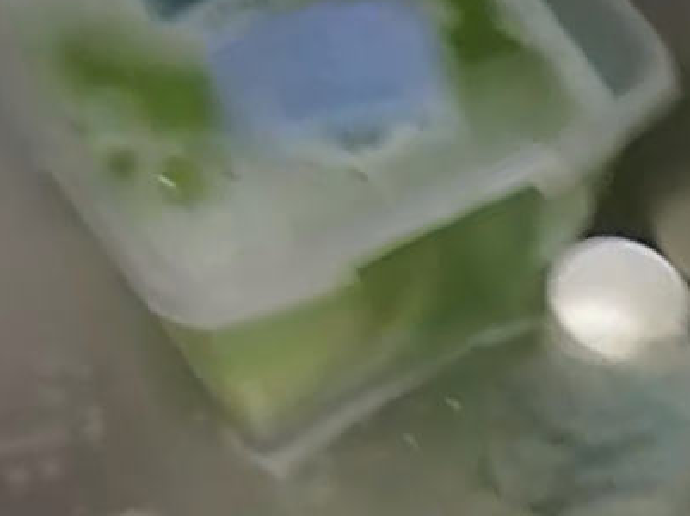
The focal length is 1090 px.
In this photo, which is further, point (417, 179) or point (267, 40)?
point (267, 40)

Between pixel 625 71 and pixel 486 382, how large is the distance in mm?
196

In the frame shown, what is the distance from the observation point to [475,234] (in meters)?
0.526

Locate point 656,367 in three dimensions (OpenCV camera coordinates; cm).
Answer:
(14.7, 5.1, 51.6)

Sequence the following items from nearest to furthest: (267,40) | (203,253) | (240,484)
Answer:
(203,253) < (267,40) < (240,484)

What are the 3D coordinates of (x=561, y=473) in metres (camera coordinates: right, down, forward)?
(0.104, 0.103, 0.526)

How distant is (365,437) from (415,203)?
186mm

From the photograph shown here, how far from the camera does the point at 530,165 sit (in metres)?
0.423

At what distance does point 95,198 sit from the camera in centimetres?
43.1

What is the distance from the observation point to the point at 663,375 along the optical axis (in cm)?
51.7

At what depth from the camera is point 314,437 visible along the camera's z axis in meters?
0.566

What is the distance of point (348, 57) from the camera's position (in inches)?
19.75

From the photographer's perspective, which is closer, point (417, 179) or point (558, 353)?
point (417, 179)

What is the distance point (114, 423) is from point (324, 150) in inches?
8.07

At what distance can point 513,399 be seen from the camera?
552 mm

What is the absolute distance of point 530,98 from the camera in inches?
18.89

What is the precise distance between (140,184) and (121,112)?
0.181 ft

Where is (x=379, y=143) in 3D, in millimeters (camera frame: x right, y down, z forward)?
(15, -50, 467)

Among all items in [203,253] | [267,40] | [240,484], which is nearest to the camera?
[203,253]

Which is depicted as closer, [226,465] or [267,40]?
[267,40]

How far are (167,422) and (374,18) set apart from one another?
235 mm

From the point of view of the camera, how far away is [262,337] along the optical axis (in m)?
0.485

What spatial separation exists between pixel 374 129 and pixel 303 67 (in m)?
0.052
